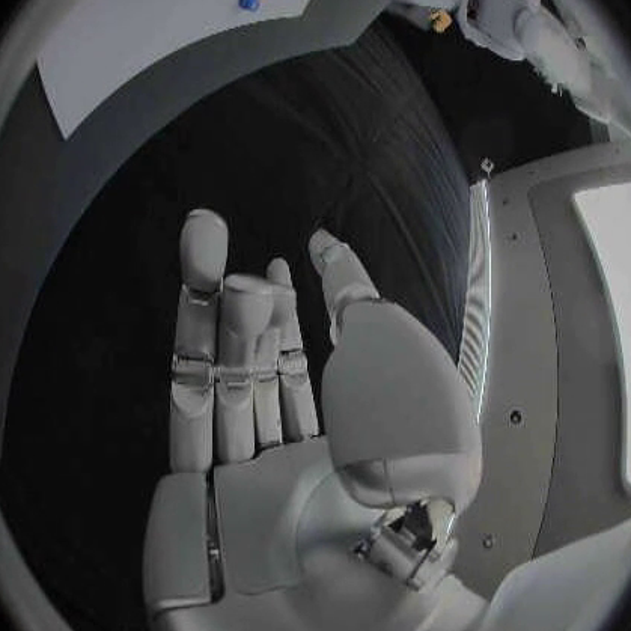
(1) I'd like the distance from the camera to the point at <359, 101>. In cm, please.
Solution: 88.2 cm
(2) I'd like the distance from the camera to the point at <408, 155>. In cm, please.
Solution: 112.2 cm
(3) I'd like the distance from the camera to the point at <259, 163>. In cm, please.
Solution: 55.9 cm
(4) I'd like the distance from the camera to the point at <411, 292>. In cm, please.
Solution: 102.1 cm
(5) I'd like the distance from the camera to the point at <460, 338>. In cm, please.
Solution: 143.5 cm
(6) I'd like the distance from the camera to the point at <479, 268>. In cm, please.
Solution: 160.0 cm
